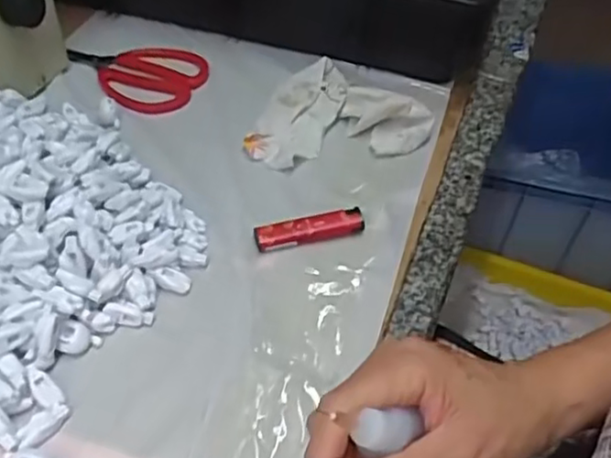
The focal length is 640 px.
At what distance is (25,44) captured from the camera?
1.665 ft

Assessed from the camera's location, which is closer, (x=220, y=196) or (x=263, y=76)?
(x=220, y=196)

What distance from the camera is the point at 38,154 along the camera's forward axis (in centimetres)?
42.7

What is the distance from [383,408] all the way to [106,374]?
6.85 inches

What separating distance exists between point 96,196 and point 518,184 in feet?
3.14

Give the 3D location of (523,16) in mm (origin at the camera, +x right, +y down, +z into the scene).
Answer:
(240, -235, 701)

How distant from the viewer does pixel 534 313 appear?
1.34 m

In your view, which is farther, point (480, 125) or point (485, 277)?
point (485, 277)

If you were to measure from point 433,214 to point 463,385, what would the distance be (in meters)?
0.21

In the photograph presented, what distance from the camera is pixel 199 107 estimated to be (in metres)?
0.54

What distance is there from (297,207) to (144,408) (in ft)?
0.59

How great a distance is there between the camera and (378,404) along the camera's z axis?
27.5 centimetres

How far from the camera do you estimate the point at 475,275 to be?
134.7 centimetres

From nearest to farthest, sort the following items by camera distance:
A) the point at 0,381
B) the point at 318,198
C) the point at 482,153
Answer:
the point at 0,381, the point at 318,198, the point at 482,153

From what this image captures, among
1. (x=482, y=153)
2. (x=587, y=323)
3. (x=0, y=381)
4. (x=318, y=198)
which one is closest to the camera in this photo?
(x=0, y=381)

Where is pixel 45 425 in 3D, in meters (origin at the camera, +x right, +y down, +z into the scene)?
(-0.137, 0.104, 0.338)

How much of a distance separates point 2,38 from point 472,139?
38.4 centimetres

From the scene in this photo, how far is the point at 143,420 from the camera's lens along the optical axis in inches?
13.75

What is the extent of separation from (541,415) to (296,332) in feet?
0.51

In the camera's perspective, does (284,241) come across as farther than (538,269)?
No

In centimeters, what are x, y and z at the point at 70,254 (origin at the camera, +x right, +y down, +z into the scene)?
(-14.3, 1.5, 39.1)

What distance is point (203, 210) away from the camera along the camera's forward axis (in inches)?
17.72

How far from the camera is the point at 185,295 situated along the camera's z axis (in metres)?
0.41
